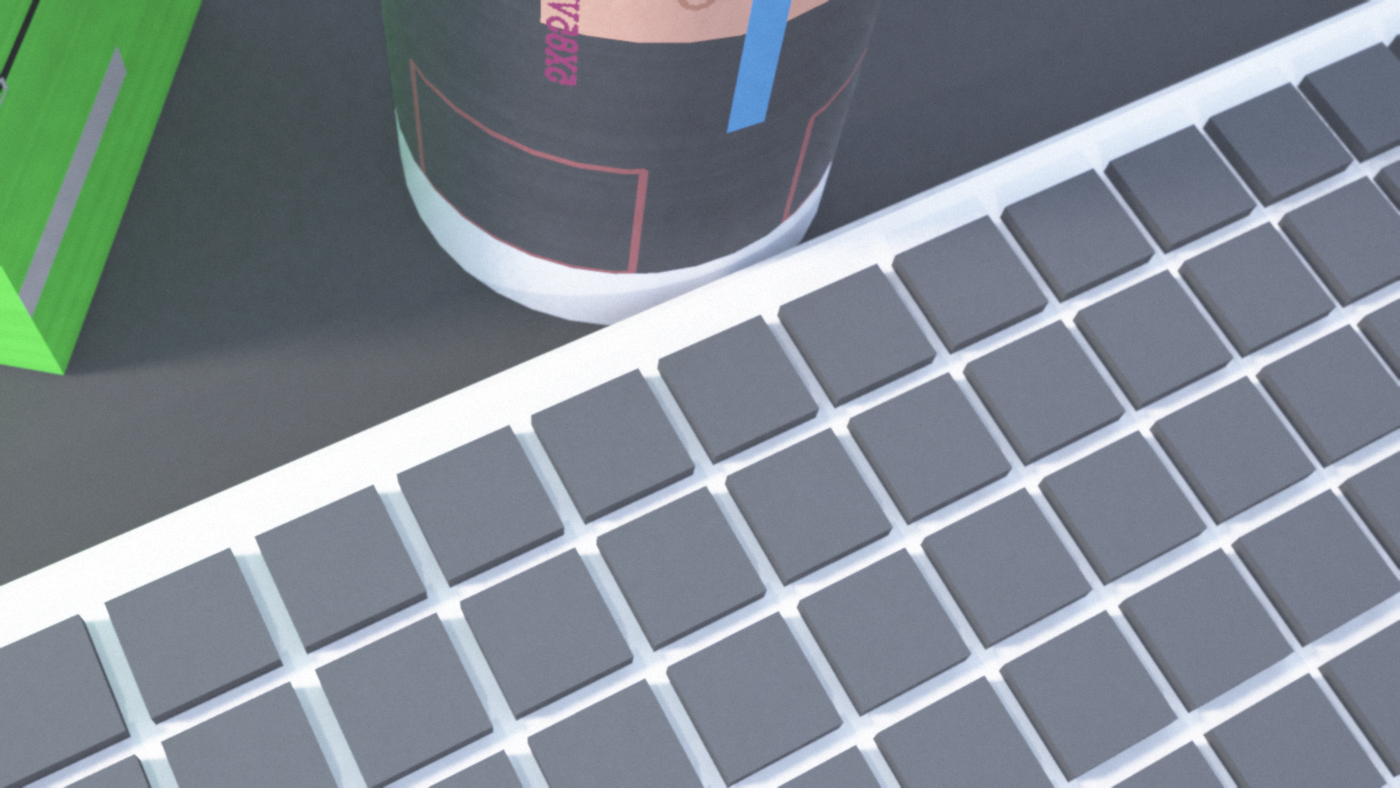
Distance of the spot at pixel (989, 401) from camera < 20 inches?
=> yes
Which one is farther, camera-wise: the spot at pixel (1007, 416) or the spot at pixel (992, 119)?
=> the spot at pixel (992, 119)
Looking at this photo, what's the depth of the spot at pixel (595, 197)? Round it.
=> Roughly 8 inches.
For the log: distance between the spot at pixel (595, 197) and the spot at pixel (992, 119)? Round it.
=> Best guess: 3 inches.
From where this photo was taken, how far away is the spot at pixel (673, 669)? Round it.
=> The depth is 8 inches.
